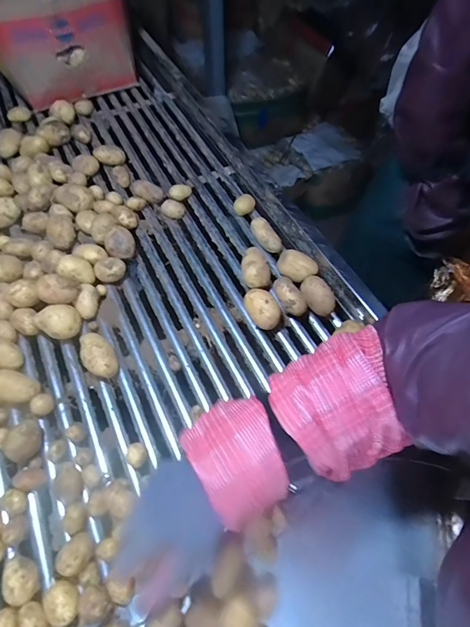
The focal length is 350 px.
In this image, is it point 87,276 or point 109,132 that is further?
point 109,132

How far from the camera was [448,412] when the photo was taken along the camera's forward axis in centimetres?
25.5

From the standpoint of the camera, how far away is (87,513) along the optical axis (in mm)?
426

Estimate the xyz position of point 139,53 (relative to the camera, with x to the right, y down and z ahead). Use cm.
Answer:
(-25.7, -69.8, 94.8)

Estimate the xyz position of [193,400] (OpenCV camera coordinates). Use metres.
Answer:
(-0.059, 0.125, 0.508)

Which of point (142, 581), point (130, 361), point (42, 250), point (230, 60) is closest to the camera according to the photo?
point (142, 581)

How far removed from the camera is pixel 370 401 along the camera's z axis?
0.31m

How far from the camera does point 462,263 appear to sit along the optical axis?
0.76 metres

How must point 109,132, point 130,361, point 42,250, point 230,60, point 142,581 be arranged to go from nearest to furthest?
point 142,581 < point 130,361 < point 42,250 < point 109,132 < point 230,60

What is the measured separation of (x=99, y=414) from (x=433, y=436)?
41.4cm

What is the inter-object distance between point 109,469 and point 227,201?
1.706ft

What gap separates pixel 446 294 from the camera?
0.79 meters

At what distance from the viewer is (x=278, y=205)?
25.63 inches

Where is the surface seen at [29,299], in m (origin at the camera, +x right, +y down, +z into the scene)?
(-0.316, -0.022, 0.544)

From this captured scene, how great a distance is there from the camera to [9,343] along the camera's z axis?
1.701 feet

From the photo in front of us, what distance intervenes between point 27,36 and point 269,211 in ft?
2.07

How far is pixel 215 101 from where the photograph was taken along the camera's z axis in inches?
49.93

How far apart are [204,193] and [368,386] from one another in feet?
1.80

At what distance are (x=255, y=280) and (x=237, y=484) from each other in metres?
0.34

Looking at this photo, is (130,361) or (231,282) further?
(231,282)

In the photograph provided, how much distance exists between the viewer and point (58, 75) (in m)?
0.81

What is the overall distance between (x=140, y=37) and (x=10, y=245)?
70.5 centimetres

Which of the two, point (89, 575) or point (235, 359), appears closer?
point (89, 575)
